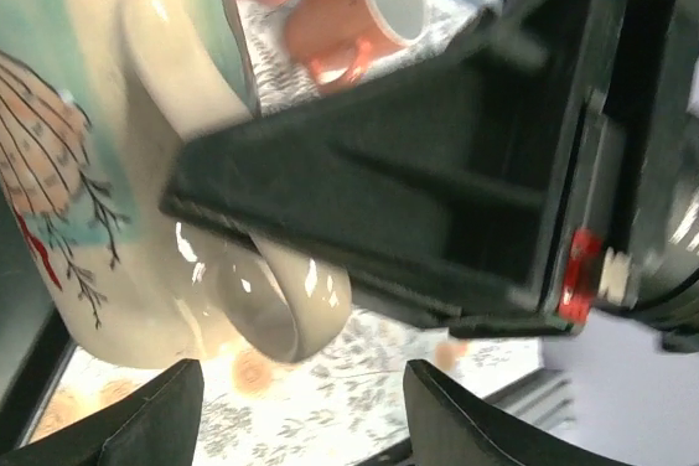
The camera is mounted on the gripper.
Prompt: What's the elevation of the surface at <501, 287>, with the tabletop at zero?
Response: 28.1 cm

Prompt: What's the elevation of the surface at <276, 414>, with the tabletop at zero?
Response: 0.0 cm

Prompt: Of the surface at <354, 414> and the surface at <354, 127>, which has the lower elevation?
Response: the surface at <354, 414>

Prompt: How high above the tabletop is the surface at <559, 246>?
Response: 28.9 cm

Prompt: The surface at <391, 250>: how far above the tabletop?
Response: 26.5 cm

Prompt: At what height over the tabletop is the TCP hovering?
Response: 22.4 cm

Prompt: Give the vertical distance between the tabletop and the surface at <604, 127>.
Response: 29.4 cm

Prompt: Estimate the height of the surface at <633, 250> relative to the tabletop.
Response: 30.0 cm

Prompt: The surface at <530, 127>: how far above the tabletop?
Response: 28.1 cm

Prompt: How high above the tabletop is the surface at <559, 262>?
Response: 28.9 cm

